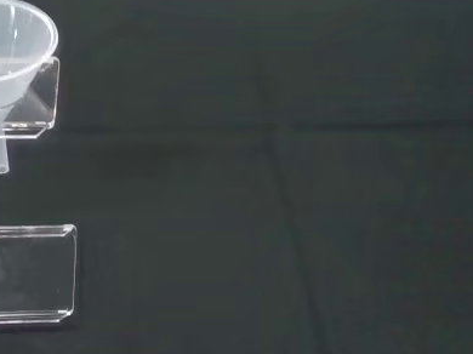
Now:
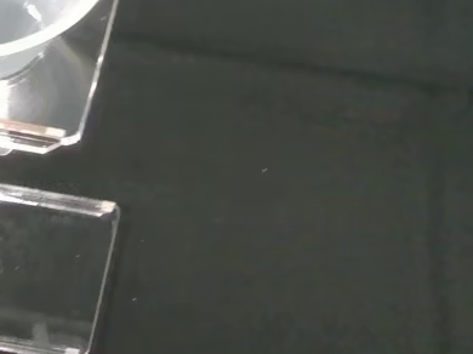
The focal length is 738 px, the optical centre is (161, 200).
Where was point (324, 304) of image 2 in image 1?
[222, 259]
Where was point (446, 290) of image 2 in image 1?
[299, 237]
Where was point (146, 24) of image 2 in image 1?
[72, 121]
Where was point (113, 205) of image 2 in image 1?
[72, 226]
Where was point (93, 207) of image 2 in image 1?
[59, 231]
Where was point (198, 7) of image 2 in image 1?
[105, 105]
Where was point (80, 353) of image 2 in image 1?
[67, 311]
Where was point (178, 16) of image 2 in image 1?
[93, 112]
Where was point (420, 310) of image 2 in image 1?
[284, 251]
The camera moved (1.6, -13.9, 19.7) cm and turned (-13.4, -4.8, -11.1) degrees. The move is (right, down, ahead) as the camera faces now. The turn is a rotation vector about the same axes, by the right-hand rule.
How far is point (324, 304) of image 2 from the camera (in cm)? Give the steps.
Same point in image 1: (222, 259)
Lens distortion: small
Without the rotation = (222, 259) rotated by (13.4, 4.8, 11.1) degrees = (289, 103)
Shift in y = 103 - 304 = -201 px
Pixels from centre = 103 - 200 = -97 px
Depth = (focal length * move down - pixels from centre * move ahead) / shift = (738 * (-13.9) - (-97) * 19.7) / (-201) = (-10258.2 - (-1910.9)) / (-201) = -8347.3 / (-201) = 41.5 cm
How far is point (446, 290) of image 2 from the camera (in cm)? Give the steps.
Same point in image 1: (299, 237)
Lens distortion: small
Without the rotation = (299, 237) rotated by (13.4, 4.8, 11.1) degrees = (373, 96)
Shift in y = 96 - 290 = -194 px
Pixels from centre = 96 - 200 = -104 px
Depth = (focal length * move down - pixels from centre * move ahead) / shift = (738 * (-13.9) - (-104) * 19.7) / (-194) = (-10258.2 - (-2048.8)) / (-194) = -8209.4 / (-194) = 42.3 cm
